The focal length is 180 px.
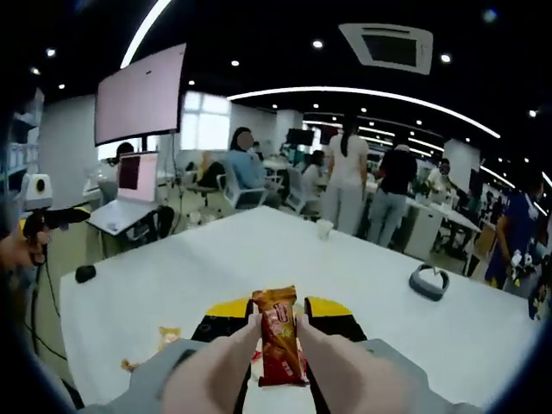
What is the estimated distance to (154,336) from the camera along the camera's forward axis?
264mm

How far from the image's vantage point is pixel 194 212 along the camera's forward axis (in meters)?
2.653

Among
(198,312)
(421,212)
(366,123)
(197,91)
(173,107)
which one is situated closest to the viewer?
(198,312)

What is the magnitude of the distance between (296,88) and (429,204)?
3541 mm

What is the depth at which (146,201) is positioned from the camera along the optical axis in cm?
64.5

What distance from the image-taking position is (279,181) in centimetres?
292.3

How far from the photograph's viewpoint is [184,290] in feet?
1.399

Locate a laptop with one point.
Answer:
[129, 194]

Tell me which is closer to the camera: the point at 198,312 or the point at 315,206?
the point at 198,312

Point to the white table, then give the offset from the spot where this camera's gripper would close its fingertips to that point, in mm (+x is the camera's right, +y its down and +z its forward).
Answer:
[372, 285], offset (307, 190, 406)

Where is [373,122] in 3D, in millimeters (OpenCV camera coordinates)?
(3185, -3075, 5048)

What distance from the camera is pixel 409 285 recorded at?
517mm

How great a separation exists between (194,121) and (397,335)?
548.4cm

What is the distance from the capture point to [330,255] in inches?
27.35

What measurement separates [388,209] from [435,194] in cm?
146.2

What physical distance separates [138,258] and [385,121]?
20.985 feet

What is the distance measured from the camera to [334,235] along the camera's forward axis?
2.841ft

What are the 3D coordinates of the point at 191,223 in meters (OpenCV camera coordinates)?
(-1.248, 0.148, 2.409)

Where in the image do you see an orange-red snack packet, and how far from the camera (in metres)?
(280, 345), 0.094 metres

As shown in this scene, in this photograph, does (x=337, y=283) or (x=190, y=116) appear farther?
(x=190, y=116)

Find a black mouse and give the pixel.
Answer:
(84,272)
